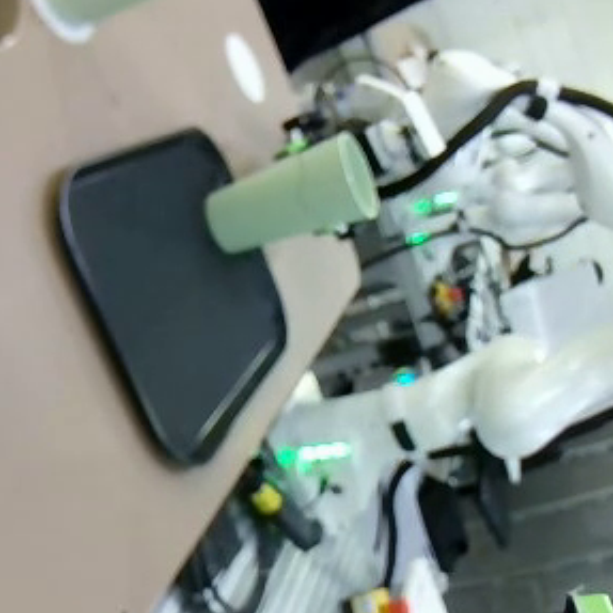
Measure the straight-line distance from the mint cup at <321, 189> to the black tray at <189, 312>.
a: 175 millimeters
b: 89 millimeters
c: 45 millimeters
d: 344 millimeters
a: 175 millimeters
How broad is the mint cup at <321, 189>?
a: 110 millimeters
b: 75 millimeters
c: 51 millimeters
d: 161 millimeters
b: 75 millimeters
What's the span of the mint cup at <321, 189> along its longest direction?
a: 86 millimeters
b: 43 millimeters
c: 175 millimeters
c: 175 millimeters
